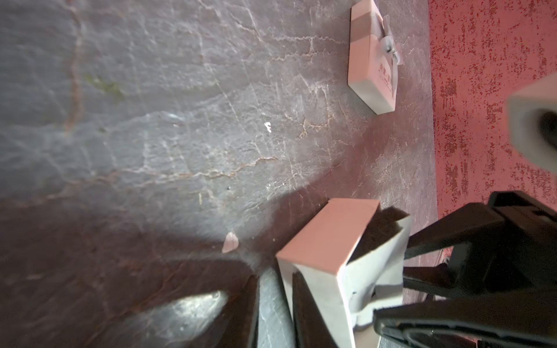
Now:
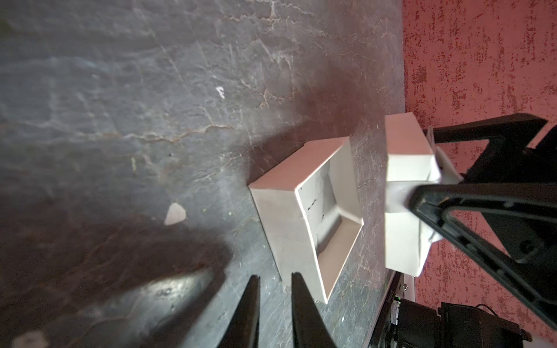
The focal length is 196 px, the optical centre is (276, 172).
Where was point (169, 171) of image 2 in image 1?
[227, 203]
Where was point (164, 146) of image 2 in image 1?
[223, 181]
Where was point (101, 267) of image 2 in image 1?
[173, 293]
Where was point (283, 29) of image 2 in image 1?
[320, 61]
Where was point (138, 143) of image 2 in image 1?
[204, 180]
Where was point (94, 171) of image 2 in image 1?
[172, 207]
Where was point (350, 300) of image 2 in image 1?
hidden
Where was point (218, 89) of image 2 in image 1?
[266, 124]
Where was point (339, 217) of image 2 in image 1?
moved
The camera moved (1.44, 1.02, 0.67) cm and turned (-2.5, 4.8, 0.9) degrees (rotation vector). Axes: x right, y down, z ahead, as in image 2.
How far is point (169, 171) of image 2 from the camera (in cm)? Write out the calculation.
Match in image 1: (227, 203)
Lens distortion: small
Corrected for the turn = (227, 203) rotated by (2.5, -4.8, -0.9) degrees = (210, 196)
Shift in x = 210 - 169 = 41 px
Pixels from centre = 210 - 276 = -66 px
Depth = (focal length · move right - pixels from centre · move ahead) / shift = (196 · 1.44 - (-66) · 0.67) / 41 = (282.24 - (-44.22)) / 41 = 326.46 / 41 = 8.0 cm
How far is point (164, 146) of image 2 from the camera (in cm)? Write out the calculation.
Match in image 1: (223, 181)
Lens distortion: small
Corrected for the turn = (223, 181) rotated by (2.5, -4.8, -0.9) degrees = (205, 174)
Shift in x = 205 - 164 = 41 px
Pixels from centre = 205 - 276 = -71 px
Depth = (focal length · move right - pixels from centre · move ahead) / shift = (196 · 1.44 - (-71) · 0.67) / 41 = (282.24 - (-47.57)) / 41 = 329.81 / 41 = 8.0 cm
